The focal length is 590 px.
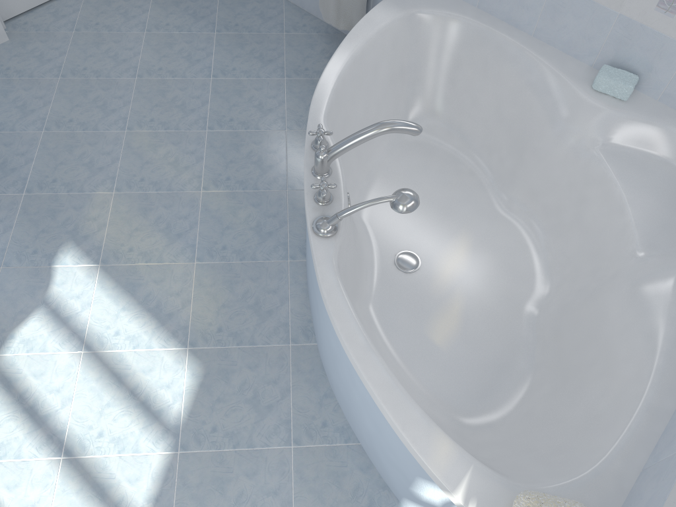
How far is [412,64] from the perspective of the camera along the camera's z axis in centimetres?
238

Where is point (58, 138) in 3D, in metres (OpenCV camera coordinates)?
(-1.14, -0.47, 2.39)

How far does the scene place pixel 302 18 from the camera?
9.64 feet

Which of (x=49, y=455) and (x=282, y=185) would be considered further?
(x=282, y=185)

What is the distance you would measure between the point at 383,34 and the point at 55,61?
1.52 metres

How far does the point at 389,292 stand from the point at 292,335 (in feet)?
1.22

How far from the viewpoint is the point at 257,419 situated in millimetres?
1789

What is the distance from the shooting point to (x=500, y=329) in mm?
1981

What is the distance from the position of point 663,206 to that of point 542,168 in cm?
44

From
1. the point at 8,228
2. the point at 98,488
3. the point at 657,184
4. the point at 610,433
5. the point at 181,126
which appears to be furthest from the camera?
the point at 181,126

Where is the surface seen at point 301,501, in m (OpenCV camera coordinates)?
(-0.10, 0.70, 1.66)

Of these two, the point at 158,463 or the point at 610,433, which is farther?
the point at 158,463

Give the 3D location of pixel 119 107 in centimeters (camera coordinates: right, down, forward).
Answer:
(-94, -63, 252)

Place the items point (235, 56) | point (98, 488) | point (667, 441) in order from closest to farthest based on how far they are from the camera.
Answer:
point (667, 441) → point (98, 488) → point (235, 56)

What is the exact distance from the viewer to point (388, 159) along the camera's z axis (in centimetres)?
239

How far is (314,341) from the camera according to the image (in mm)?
1946

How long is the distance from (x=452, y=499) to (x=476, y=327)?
2.58ft

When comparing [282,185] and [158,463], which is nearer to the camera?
[158,463]

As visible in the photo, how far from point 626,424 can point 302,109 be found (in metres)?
1.78

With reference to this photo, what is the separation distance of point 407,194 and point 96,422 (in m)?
1.14

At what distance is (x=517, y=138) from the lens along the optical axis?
2247 mm

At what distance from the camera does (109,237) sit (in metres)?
2.14

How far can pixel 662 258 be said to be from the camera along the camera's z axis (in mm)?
1733
